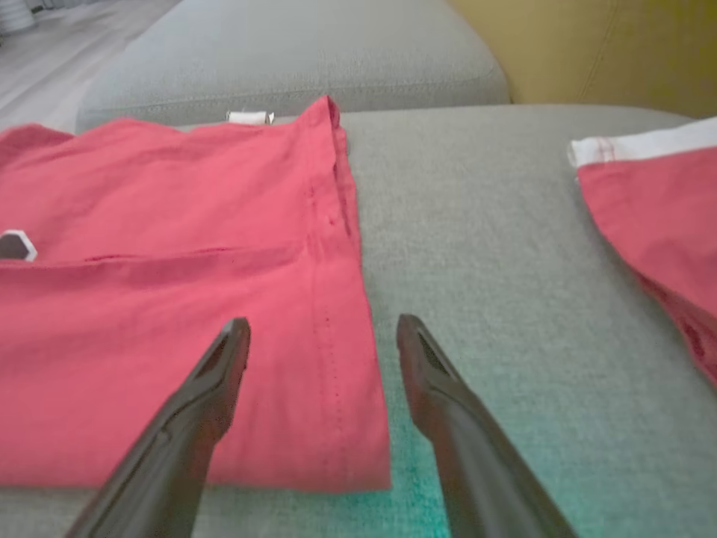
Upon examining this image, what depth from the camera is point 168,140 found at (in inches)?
8.73

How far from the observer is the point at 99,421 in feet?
0.333

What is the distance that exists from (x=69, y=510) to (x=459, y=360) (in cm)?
12.6

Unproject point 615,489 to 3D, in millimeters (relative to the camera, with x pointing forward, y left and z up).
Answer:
(100, -69, -60)

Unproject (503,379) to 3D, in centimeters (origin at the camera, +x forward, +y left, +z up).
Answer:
(12.1, -4.6, -3.6)

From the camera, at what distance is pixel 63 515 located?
0.281 feet

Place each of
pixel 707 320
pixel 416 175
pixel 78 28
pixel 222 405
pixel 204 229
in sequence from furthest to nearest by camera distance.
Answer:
pixel 78 28
pixel 416 175
pixel 204 229
pixel 707 320
pixel 222 405

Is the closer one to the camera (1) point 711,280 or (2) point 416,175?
(1) point 711,280

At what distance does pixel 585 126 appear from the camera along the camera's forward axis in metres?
0.264

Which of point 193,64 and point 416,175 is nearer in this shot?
point 416,175

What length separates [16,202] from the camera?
178 millimetres

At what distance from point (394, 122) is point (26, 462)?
0.883ft

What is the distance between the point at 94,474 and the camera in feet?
0.301

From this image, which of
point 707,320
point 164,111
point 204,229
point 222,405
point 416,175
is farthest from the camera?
point 164,111

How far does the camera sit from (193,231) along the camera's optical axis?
16.6 centimetres

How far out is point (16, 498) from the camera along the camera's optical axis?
0.088 meters

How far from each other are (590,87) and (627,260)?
341 mm

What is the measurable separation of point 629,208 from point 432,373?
135 millimetres

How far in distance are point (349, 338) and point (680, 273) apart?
11.4 centimetres

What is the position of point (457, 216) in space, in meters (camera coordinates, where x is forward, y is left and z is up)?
(0.179, -0.045, 0.024)

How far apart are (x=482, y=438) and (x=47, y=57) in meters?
2.620

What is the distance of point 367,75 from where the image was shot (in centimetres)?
42.3

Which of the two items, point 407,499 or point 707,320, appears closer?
point 407,499
